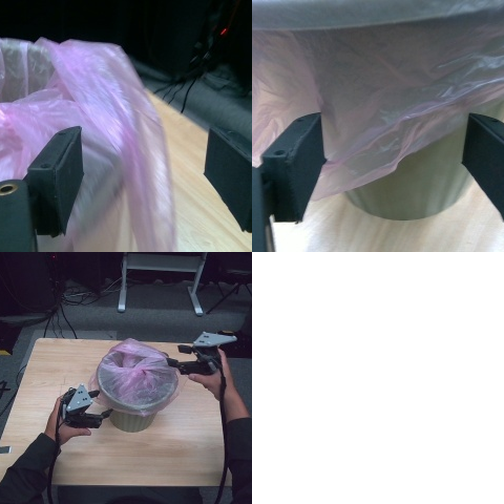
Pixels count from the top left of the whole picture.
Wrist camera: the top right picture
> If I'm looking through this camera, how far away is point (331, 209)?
8.9 in
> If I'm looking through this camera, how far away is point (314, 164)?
3.4 in
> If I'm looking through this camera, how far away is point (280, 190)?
2.7 in
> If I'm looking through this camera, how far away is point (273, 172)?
2.7 in
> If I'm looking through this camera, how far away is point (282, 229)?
8.6 in
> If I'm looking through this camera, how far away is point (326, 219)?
8.7 in
